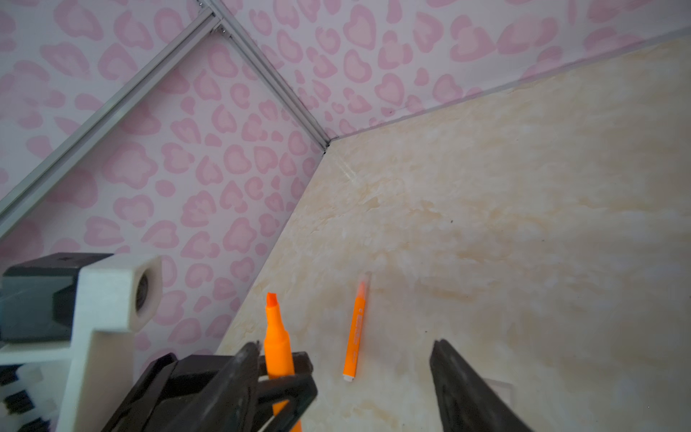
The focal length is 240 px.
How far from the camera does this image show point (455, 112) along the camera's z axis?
1.508 feet

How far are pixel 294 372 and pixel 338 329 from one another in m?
0.23

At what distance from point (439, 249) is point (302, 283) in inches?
10.38

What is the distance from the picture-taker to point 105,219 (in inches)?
18.50

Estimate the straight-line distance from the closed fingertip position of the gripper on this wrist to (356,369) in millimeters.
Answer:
256

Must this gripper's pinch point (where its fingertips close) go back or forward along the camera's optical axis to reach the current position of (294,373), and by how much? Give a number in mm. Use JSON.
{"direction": "forward", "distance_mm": 50}

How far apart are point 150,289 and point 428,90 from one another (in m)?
0.56

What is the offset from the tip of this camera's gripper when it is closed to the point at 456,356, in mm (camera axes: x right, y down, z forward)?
(39, -6, -13)

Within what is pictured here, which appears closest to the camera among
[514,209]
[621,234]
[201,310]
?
[621,234]

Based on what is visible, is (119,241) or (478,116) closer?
(478,116)

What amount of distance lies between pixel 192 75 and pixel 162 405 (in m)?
0.64

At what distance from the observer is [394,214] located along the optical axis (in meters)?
0.41

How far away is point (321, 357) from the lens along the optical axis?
354mm

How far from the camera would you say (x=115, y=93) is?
0.47 metres

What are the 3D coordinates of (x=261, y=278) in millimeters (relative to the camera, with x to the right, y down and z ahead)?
(-193, 136, 567)

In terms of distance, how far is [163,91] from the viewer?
0.53 m

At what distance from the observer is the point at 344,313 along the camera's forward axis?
0.37 meters

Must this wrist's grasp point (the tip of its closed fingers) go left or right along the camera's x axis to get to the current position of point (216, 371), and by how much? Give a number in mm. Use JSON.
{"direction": "left", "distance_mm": 75}

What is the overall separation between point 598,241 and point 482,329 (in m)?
0.14

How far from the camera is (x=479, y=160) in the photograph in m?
0.37

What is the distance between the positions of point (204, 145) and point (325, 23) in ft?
1.23

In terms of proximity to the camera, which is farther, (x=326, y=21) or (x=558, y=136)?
(x=326, y=21)

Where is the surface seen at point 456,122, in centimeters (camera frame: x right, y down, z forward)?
(20.7, -16.2, 44.3)

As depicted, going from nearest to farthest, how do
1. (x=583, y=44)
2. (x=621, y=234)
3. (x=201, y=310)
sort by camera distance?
(x=621, y=234)
(x=583, y=44)
(x=201, y=310)

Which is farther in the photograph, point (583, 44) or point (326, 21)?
point (326, 21)

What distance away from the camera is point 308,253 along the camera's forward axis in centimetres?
50.6

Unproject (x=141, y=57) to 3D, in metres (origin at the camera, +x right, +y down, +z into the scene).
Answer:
(-0.414, -0.307, 0.495)
